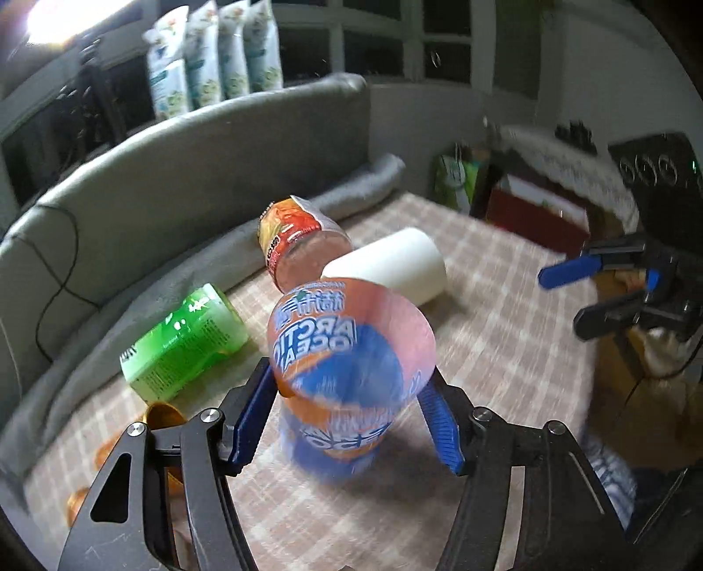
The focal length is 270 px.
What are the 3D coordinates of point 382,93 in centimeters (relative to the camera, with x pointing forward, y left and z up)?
(38.8, -6.4, 35.7)

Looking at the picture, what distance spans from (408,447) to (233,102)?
39.1 centimetres

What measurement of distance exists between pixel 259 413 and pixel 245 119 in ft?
1.029

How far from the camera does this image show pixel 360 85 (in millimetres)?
343

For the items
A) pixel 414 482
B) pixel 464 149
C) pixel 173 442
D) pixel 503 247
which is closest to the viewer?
pixel 173 442

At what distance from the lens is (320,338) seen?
97 millimetres

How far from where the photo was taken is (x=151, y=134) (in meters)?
0.192

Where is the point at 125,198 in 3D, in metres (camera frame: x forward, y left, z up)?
(0.196, 0.228, 0.096)

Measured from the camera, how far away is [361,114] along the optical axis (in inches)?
14.96

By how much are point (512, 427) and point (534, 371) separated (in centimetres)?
18.8

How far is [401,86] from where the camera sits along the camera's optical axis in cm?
41.0

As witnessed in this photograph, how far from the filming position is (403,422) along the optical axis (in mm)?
189

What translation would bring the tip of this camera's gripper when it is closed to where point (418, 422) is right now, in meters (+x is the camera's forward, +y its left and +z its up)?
(0.057, -0.055, -0.066)

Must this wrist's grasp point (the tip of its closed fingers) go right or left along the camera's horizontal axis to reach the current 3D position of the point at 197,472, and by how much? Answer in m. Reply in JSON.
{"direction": "left", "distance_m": 0.038}

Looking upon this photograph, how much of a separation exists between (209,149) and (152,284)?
0.165m

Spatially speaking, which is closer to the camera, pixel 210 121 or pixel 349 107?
pixel 210 121

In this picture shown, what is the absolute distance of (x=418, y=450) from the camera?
0.171m

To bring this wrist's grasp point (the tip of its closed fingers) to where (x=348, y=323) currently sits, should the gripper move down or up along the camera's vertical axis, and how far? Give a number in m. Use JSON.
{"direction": "up", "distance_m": 0.023}

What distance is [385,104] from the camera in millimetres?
409

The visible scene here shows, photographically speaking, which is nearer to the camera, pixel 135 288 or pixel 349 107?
pixel 135 288

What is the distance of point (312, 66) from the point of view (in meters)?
0.978

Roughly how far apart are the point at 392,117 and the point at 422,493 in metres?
0.561

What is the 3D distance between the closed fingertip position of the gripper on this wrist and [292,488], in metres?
0.117

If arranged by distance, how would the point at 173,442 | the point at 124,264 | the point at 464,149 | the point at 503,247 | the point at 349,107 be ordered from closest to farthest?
the point at 173,442
the point at 124,264
the point at 503,247
the point at 349,107
the point at 464,149

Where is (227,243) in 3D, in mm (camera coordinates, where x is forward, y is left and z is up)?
(287, 138, 55)

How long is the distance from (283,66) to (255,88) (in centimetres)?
81.2

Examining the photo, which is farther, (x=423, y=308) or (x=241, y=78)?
(x=241, y=78)
